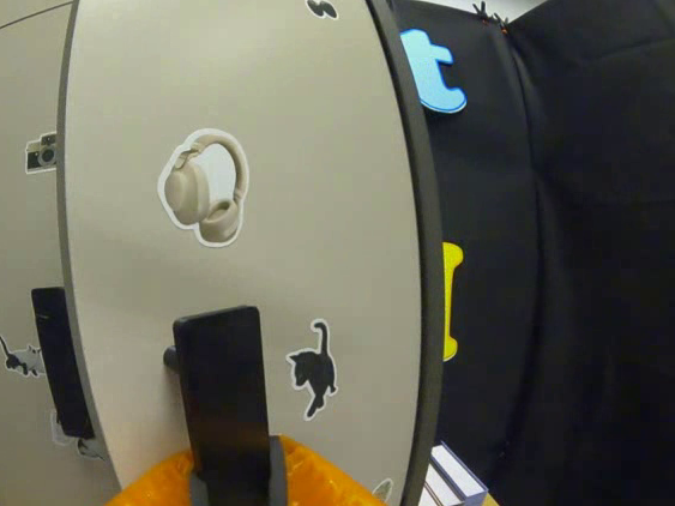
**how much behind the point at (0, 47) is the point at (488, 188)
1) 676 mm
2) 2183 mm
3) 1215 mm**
1

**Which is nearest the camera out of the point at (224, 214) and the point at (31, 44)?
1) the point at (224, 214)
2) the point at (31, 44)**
1

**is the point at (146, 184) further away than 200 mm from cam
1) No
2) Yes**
1

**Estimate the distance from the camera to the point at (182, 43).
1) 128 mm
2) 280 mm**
1

